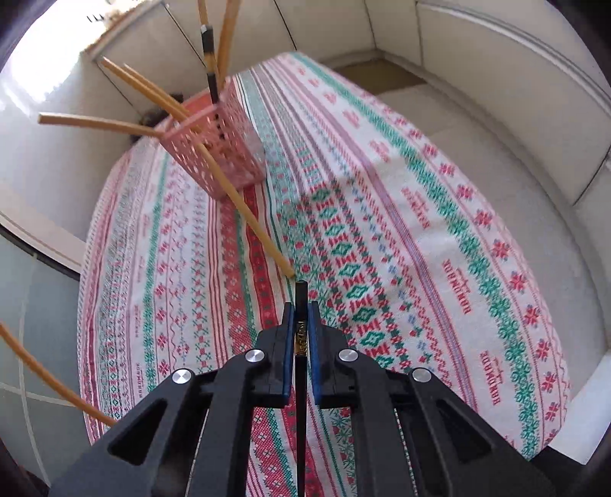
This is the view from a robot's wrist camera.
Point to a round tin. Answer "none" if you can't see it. none
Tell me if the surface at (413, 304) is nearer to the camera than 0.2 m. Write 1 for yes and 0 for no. 1
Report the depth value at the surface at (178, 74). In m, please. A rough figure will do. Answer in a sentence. The surface at (178, 74) has a depth from the camera of 0.72 m.
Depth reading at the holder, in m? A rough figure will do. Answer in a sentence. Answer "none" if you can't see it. The distance from the camera to the holder is 0.21 m.
